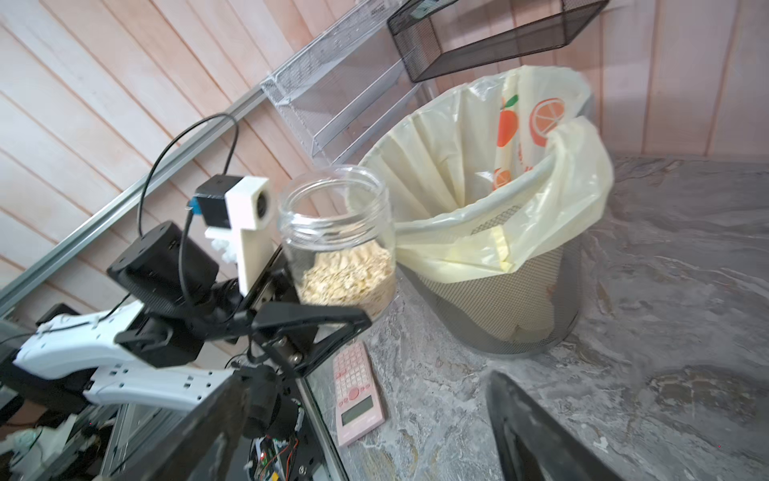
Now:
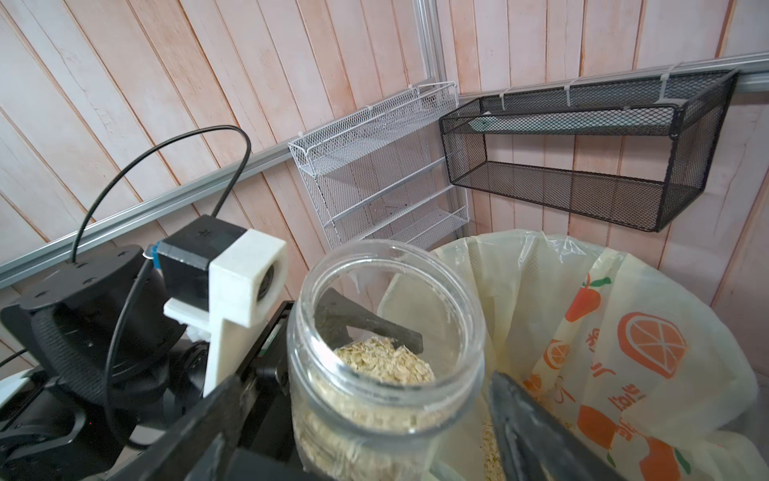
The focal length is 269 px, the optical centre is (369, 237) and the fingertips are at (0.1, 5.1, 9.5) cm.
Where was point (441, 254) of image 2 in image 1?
[394, 135]
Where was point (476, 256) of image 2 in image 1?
[421, 127]
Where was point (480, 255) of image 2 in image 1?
[424, 124]
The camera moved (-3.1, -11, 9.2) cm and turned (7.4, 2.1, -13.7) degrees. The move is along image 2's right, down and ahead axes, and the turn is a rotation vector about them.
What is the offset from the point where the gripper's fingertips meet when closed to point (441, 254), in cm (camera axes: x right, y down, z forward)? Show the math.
Match in image 1: (394, 135)
Lens distortion: small, but non-square pixels can throw off triangulation
Depth by eye ≈ 33.9 cm
Right of the camera ≈ 9.2 cm
Down from the camera ≈ 2.0 cm
From the fingertips = (right, down, depth) − fingertips = (9.2, 2.0, 33.9) − (0.1, 5.1, 9.5) = (9.1, -3.1, 24.4) cm
Between the fingers? no
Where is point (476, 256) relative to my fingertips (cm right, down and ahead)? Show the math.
Match in image 1: (421, 127)
Lens distortion: small, but non-square pixels can throw off triangulation
Depth by eye ≈ 32.7 cm
Right of the camera = (x − centre x) × depth ÷ focal length = (476 − 369) × 32.7 ÷ 269 = 13.0 cm
Down from the camera = (y − centre y) × depth ÷ focal length = (256 − 237) × 32.7 ÷ 269 = 2.3 cm
From the fingertips = (right, down, depth) − fingertips = (13.0, 2.3, 32.7) − (0.1, 5.1, 9.5) = (12.9, -2.8, 23.2) cm
Between the fingers? no
